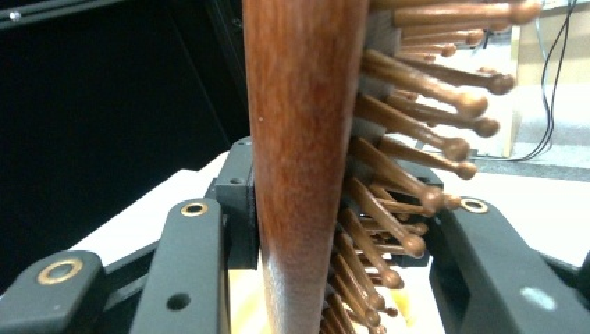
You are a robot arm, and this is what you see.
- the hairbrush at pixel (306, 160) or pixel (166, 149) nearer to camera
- the hairbrush at pixel (306, 160)
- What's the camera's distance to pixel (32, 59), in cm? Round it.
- 85 cm
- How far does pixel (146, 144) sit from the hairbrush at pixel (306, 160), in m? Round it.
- 1.23 m
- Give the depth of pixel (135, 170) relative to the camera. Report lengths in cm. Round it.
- 113 cm
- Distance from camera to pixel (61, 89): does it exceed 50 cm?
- yes
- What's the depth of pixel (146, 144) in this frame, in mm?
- 1141 mm
